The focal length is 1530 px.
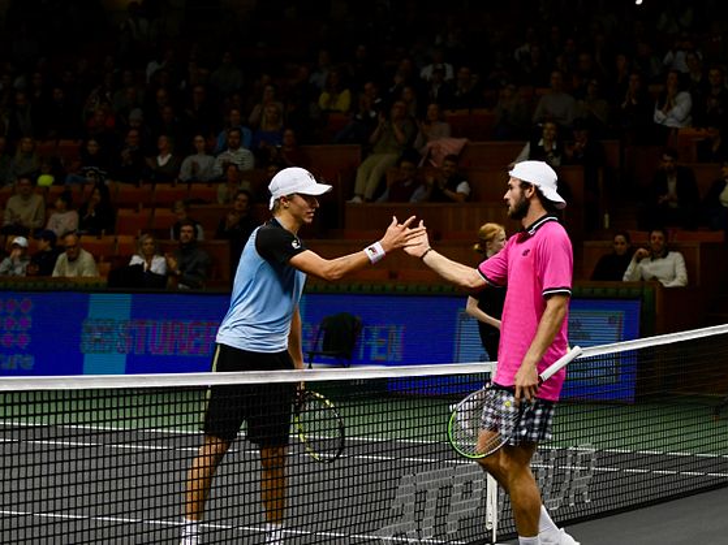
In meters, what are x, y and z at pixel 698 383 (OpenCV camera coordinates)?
(3.42, 1.13, 15.69)

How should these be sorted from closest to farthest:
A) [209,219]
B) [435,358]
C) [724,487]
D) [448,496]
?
[448,496], [724,487], [435,358], [209,219]

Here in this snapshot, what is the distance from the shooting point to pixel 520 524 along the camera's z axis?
7.34m

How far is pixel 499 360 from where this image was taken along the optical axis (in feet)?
24.1

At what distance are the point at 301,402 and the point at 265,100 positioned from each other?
622 inches

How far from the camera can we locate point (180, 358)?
1806cm

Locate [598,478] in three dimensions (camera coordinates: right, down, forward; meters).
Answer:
(1.65, 1.45, 10.80)

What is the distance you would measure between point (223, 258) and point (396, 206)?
2281 mm

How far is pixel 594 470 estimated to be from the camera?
10.6 meters

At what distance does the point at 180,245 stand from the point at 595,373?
18.6ft

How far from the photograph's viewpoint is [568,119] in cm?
2074

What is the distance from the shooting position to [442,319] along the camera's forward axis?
679 inches

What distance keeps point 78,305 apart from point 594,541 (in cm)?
1105

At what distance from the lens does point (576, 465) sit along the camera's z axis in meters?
10.2

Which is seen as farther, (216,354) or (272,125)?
(272,125)

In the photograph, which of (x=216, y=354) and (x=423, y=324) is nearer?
(x=216, y=354)

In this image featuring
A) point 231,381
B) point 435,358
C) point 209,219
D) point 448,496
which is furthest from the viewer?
point 209,219

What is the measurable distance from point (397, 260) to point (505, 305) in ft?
38.2

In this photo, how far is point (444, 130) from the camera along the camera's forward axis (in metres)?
21.0

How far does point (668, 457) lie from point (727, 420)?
8.17 feet

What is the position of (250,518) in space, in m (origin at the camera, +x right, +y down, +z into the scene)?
(-0.70, 1.51, 9.43)

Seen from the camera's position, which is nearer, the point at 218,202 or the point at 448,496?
the point at 448,496

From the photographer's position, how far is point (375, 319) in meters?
17.6
